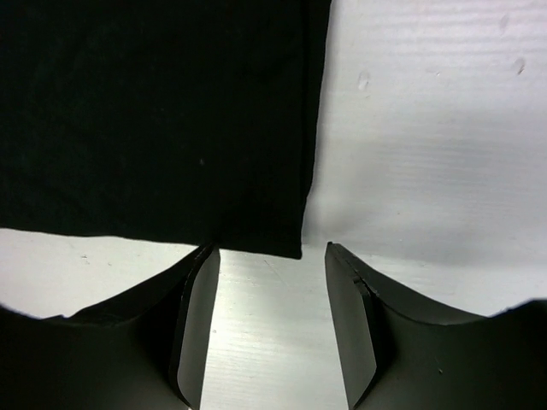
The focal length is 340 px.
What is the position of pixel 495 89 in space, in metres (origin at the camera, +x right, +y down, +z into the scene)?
(0.082, -0.042, 0.121)

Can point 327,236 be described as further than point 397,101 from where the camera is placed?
Yes

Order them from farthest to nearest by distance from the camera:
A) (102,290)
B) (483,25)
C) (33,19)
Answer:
(102,290) > (33,19) > (483,25)

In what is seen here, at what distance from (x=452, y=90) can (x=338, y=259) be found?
7.5 cm

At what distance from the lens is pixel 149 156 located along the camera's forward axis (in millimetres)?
153

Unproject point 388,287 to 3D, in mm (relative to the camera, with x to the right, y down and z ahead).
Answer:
(32, 23, 91)

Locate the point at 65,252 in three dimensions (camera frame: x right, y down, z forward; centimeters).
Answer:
(-11.6, 2.8, 18.9)

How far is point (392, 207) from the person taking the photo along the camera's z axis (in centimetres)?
14.5

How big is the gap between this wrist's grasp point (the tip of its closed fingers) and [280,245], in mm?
13

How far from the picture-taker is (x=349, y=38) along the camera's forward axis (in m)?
0.12

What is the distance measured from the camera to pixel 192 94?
13.8cm

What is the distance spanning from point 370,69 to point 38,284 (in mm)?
219

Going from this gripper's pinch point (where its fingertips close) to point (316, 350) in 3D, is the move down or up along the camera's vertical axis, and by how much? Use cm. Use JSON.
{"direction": "down", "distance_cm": 6.1}

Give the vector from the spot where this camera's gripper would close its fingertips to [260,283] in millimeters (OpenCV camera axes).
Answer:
(-5, 20, 25)

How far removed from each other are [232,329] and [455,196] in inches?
5.26

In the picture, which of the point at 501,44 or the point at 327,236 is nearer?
the point at 501,44

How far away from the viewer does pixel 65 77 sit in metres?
0.14

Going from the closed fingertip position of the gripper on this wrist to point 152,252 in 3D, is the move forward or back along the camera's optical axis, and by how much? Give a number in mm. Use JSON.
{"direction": "forward", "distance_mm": 29}

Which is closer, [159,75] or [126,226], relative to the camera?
[159,75]

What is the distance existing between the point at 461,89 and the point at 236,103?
0.280 ft

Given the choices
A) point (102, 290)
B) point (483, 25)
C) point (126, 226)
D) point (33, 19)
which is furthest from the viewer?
point (102, 290)

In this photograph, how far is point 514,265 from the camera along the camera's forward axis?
14.6 centimetres

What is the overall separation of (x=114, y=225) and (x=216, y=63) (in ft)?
0.33

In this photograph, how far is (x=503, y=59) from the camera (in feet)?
0.38

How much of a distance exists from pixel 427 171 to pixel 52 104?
0.17 m

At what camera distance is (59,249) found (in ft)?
0.62

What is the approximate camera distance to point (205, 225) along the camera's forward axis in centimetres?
16.4
